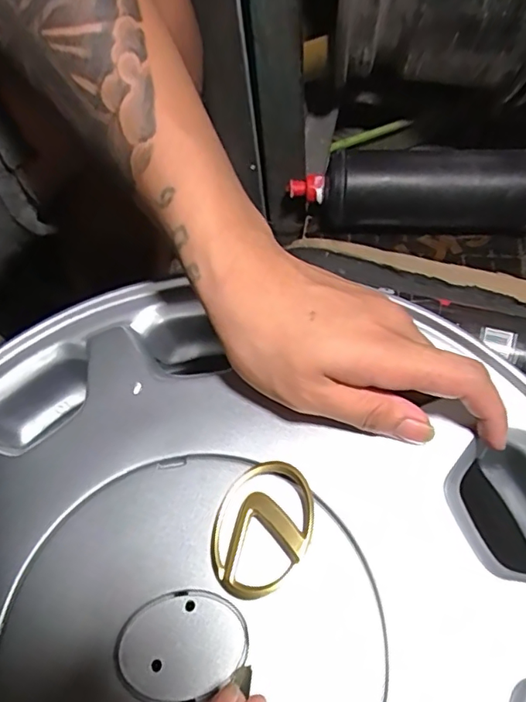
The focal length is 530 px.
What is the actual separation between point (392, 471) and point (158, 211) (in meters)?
0.172

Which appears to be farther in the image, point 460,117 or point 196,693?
point 460,117

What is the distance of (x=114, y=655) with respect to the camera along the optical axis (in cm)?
22.4

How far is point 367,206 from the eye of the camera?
580mm

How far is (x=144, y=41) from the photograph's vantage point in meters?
0.257

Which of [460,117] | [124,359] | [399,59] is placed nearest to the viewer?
[124,359]

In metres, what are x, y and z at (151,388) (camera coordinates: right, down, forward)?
(-0.063, 0.022, 0.303)

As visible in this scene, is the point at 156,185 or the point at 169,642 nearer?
the point at 169,642

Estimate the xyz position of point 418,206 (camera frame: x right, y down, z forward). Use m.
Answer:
(0.171, -0.156, 0.582)

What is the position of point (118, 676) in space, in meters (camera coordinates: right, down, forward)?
(-0.062, 0.141, 0.219)

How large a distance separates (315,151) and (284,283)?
609mm

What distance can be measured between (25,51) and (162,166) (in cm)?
8.4

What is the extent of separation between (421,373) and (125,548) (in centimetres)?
16.4

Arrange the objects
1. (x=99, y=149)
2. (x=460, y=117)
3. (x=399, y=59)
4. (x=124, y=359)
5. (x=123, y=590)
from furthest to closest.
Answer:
(x=460, y=117)
(x=399, y=59)
(x=124, y=359)
(x=99, y=149)
(x=123, y=590)

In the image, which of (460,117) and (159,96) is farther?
(460,117)

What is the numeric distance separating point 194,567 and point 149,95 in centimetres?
21.9

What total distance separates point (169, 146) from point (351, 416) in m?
0.153

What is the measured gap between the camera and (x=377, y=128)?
33.16 inches

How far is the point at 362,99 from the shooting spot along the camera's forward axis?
31.97 inches

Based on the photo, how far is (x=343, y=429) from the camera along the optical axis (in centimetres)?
26.8

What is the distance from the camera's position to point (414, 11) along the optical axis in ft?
1.883

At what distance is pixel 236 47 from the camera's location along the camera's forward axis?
494mm

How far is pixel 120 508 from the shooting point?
10.35 inches
